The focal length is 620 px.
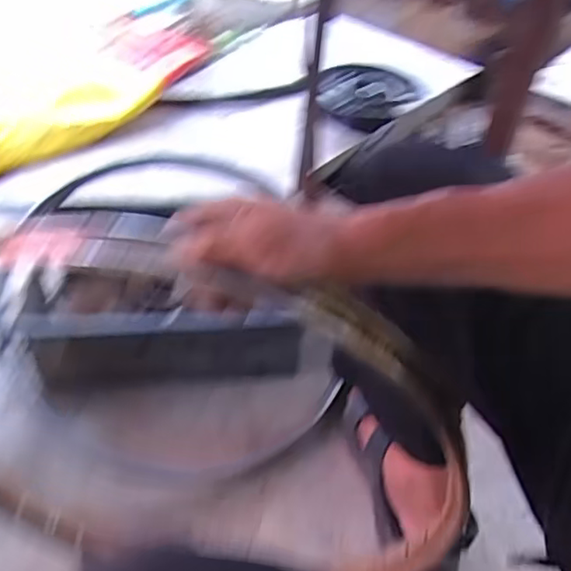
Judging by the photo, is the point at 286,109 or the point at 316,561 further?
the point at 286,109

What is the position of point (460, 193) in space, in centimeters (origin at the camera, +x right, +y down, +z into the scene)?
(11.8, -6.3, 41.7)

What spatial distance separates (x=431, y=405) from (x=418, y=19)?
51.5 centimetres

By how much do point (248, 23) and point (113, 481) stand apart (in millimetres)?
1827

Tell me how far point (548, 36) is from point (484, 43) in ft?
0.264

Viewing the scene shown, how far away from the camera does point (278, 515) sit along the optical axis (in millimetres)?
821

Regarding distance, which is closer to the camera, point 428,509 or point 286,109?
point 428,509

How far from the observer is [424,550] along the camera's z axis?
1.957 ft

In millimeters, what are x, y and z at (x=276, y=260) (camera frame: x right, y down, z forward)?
(-6, -16, 396)

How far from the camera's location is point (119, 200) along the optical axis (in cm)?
100.1

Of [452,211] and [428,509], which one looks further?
[428,509]

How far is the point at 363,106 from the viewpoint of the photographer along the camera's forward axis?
4.780ft

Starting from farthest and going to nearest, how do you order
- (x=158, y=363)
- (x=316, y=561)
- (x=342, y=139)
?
1. (x=342, y=139)
2. (x=158, y=363)
3. (x=316, y=561)

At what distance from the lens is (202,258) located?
39.5 cm

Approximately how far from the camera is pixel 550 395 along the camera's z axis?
53.0cm

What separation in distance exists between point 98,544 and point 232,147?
40.75 inches

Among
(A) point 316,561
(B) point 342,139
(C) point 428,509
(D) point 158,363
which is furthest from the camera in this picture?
(B) point 342,139

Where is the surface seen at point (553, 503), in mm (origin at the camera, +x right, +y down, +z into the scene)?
(214, 173, 512)

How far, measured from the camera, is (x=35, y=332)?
81.9 centimetres

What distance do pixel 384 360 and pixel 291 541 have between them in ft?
1.521

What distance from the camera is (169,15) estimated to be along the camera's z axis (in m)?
2.372

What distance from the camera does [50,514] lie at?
748 mm

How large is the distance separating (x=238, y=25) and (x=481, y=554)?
6.269ft
